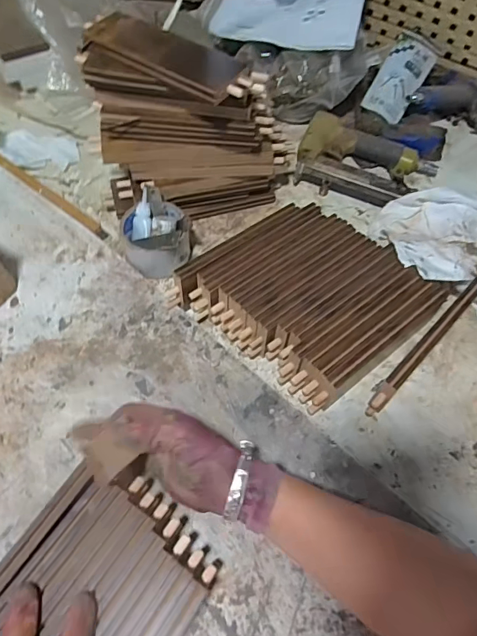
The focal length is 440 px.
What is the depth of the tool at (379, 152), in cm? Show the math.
Edges: (310, 120), (435, 175)
Real span parallel to the image plane ~ 21.0 cm
Span in the image = sqrt((435 - 310)**2 + (175 - 120)**2) = 137 px
Depth = focal length * real span / span in the image = 440 * 21.0 / 137 = 67.4 cm
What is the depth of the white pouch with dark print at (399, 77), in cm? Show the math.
Edges: (424, 39), (377, 115)
Real span parallel to the image plane ~ 14.5 cm
Span in the image = sqrt((424 - 377)**2 + (115 - 39)**2) = 89 px
Depth = focal length * real span / span in the image = 440 * 14.5 / 89 = 71.7 cm
